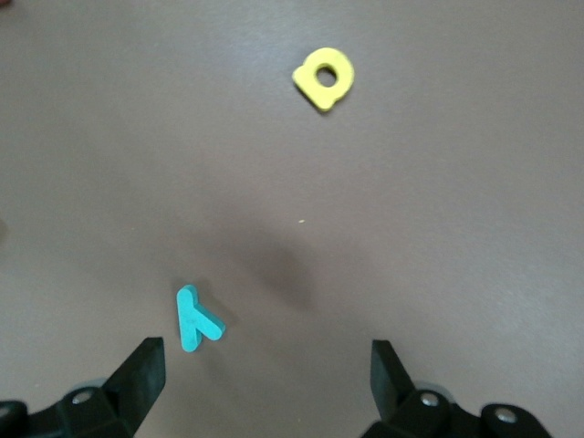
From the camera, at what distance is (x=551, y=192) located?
0.181 m

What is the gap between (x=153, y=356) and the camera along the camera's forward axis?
0.139 metres

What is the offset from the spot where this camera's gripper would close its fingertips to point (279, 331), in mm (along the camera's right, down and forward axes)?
(3, 1, 29)

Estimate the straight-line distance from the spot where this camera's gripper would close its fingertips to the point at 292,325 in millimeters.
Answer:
30

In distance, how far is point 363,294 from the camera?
18.9cm

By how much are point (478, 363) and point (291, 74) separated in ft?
0.605

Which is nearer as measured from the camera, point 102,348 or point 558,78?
point 558,78

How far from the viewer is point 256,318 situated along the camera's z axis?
19.2 cm

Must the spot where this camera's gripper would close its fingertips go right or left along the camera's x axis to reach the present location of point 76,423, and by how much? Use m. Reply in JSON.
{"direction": "left", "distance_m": 0.049}

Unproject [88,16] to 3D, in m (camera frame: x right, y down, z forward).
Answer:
(-0.103, -0.101, 0.174)

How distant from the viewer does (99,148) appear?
182 millimetres

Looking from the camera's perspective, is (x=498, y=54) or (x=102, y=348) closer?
(x=498, y=54)

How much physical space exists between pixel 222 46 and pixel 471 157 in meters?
0.138

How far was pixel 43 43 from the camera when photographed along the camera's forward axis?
17.6 cm

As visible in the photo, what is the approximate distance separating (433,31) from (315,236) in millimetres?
118

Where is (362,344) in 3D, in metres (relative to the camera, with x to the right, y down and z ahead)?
(0.037, 0.068, 0.193)

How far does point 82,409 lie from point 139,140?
4.96 inches

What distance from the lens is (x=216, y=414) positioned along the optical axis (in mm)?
199

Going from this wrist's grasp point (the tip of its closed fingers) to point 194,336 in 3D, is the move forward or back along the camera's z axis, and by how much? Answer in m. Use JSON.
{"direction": "forward", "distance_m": 0.022}

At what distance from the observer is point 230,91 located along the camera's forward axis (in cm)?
17.7

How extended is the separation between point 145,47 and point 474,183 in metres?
0.181

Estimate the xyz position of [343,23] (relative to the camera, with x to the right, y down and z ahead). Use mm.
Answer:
(24, -97, 173)

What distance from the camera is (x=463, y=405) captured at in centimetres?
19.6

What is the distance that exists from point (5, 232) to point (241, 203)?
12.9 centimetres
